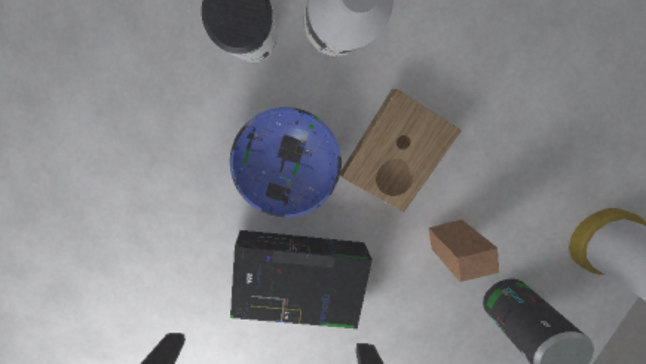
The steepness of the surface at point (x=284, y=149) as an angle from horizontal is 0 deg.
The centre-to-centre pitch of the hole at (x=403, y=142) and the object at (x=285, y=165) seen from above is 13.8 centimetres.
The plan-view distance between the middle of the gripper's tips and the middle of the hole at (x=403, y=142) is 14.4 centimetres.
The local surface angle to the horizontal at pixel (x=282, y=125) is 36 deg.
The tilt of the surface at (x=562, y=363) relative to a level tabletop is 0 deg.
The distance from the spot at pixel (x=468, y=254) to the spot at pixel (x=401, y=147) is 14.3 centimetres.
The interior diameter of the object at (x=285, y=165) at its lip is 11.8 centimetres.
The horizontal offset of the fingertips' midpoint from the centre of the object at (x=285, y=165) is 1.0 centimetres.
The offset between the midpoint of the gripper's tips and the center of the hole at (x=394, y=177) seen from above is 13.4 centimetres.
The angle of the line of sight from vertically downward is 16 deg.
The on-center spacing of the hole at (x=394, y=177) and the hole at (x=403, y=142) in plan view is 4.2 centimetres.
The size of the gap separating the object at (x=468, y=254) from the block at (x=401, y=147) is 5.1 centimetres.
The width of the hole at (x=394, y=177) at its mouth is 4.5 centimetres.
